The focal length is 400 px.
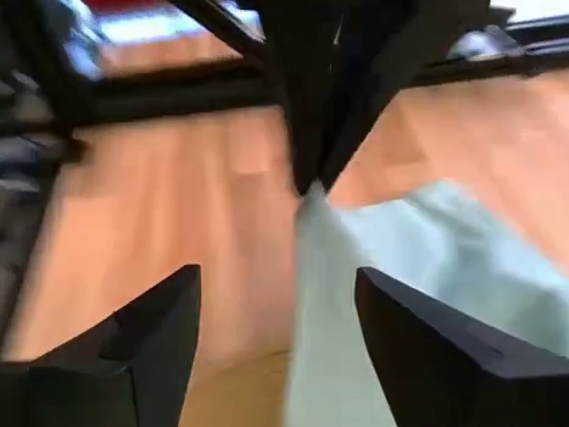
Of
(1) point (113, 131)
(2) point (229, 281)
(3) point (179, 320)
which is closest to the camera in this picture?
(3) point (179, 320)

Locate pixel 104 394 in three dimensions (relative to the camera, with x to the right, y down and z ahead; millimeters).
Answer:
(-22, 22, 46)

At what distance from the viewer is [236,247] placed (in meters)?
0.286

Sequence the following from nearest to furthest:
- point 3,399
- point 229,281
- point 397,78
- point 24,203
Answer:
point 3,399
point 397,78
point 229,281
point 24,203

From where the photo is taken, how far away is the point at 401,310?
0.274ft

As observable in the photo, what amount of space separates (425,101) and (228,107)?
0.647 feet

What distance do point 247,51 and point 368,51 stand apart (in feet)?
0.860

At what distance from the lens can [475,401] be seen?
63 mm

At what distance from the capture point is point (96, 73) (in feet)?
1.356

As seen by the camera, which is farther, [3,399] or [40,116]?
[40,116]

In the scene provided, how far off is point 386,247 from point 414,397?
7.77 inches

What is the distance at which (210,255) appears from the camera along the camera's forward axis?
0.281m

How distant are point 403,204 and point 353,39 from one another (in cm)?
19.8

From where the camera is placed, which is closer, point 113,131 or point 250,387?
point 250,387

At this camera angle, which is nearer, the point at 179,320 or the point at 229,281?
the point at 179,320

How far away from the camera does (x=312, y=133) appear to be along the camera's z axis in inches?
4.97

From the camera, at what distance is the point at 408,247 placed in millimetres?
273

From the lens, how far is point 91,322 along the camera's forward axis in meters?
0.244

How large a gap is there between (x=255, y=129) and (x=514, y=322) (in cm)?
25.7

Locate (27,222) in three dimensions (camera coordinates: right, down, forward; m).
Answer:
(-0.208, 0.007, 0.301)

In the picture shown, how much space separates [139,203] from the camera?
0.315 m

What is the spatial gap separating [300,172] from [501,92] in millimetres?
374

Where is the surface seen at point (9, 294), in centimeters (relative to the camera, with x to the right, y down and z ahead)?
(-19.3, 5.7, 25.7)
